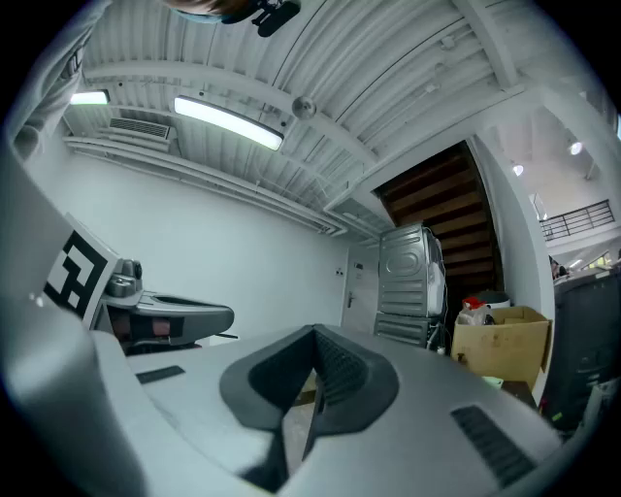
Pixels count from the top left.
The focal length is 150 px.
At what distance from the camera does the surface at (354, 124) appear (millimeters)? 1236 millimeters
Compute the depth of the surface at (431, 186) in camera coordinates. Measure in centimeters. 144.7 centimeters
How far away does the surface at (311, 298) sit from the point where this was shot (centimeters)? 255.9 centimeters
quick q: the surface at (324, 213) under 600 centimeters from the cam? yes
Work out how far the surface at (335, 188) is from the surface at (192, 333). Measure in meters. 2.323 meters
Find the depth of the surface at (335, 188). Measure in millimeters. 2135 millimeters
